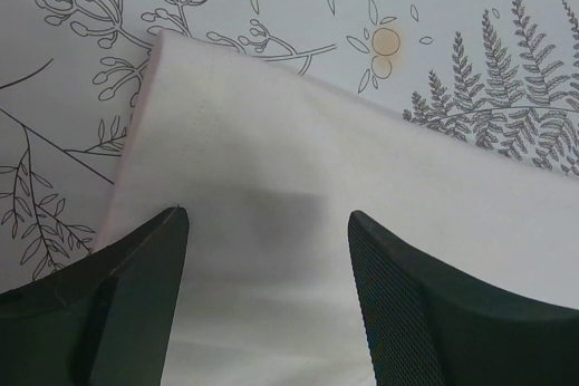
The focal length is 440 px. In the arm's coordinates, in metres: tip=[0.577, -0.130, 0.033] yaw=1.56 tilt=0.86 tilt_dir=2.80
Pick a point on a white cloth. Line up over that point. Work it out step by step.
White cloth: pixel (268, 154)
Going straight down, the gripper lands at: (252, 213)
Gap right in the picture: about 0.005 m
Gap up in the picture: about 0.021 m
Picture right, in the arm's axes = (cos(yaw), sin(yaw)) = (cos(1.56), sin(1.56)) = (0.011, 1.000)
Picture up, in the arm's axes = (-sin(yaw), cos(yaw)) = (-1.000, 0.011)
Move = gap right * picture right + gap up * picture up = 0.005 * (0.011, 1.000) + 0.021 * (-1.000, 0.011) = (-0.021, 0.005) m
Target = tip + move = (0.577, -0.130) + (-0.021, 0.005) = (0.556, -0.125) m
Distance to move = sqrt((-0.021)^2 + 0.005^2) = 0.022 m
Lined up before the move (within 0.02 m)? 0.022 >= 0.02, so no
